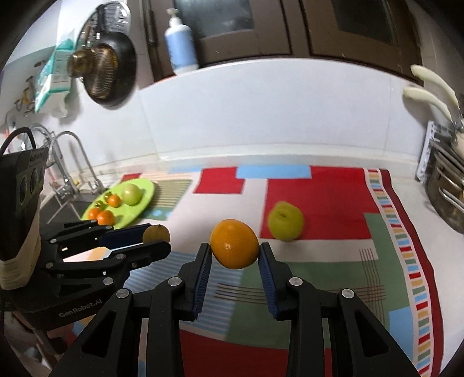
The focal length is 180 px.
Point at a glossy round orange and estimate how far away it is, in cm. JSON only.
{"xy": [234, 244], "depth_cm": 10.9}
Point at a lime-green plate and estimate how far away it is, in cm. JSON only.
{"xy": [124, 214], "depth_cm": 34.4}
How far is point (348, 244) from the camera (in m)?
0.212
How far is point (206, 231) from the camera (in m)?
0.280
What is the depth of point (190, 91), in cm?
33.6
